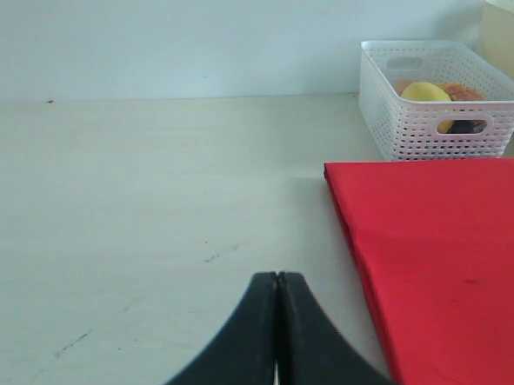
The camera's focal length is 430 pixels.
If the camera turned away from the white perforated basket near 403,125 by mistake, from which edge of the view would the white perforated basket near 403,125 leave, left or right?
Right.

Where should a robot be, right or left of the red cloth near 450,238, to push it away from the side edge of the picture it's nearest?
Right.

